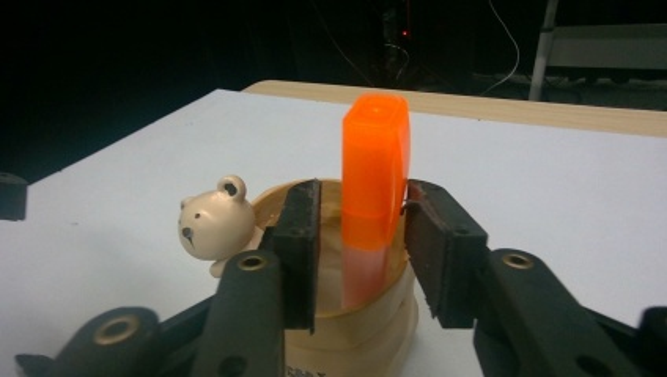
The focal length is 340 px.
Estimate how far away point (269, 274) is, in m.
0.063
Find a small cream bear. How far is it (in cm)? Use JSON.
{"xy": [213, 225], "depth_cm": 11.1}
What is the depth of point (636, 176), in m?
0.234
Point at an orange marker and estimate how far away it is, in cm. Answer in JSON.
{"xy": [376, 181], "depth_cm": 8.1}
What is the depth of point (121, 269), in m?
0.245
